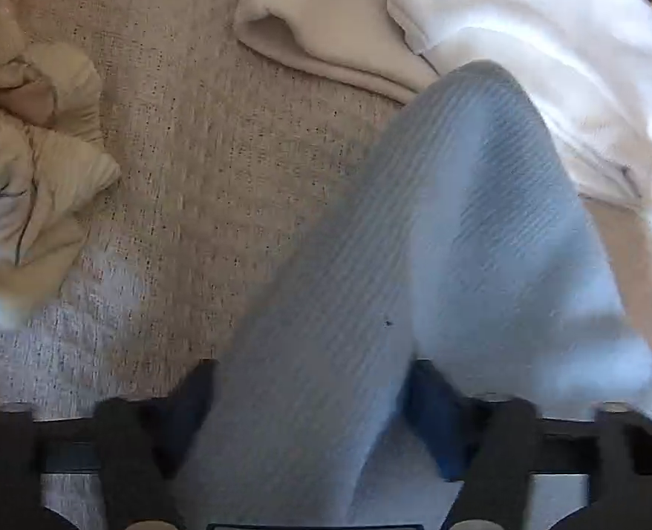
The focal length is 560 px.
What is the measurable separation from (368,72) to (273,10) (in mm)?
50

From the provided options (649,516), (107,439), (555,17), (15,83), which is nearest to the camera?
(649,516)

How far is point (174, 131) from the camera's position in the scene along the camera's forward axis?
6.51 inches

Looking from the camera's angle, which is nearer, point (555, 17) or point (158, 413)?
point (158, 413)

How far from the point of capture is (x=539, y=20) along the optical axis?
0.811ft

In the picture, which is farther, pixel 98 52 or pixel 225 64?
pixel 225 64

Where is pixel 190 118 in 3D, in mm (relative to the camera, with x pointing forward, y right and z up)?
(169, -43, 46)

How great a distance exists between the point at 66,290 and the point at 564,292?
155mm

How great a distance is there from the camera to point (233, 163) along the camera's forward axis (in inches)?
6.85

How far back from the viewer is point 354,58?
20.1cm

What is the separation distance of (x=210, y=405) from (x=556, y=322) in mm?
120

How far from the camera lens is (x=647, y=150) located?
11.23 inches

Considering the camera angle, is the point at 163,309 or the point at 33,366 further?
the point at 163,309

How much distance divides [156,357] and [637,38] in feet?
1.19

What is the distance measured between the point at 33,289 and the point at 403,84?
0.16m

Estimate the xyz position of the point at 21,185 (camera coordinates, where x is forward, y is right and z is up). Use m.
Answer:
(0.114, -0.070, 0.018)

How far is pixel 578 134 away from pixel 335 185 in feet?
0.49

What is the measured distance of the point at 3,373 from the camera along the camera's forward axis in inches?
4.88

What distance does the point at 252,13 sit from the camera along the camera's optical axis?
0.17 metres

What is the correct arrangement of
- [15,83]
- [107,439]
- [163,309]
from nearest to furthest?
[107,439], [15,83], [163,309]

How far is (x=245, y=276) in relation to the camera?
0.17 m

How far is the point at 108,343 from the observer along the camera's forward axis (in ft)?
0.47

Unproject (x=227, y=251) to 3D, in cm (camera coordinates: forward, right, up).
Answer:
(16.5, -2.9, 0.4)
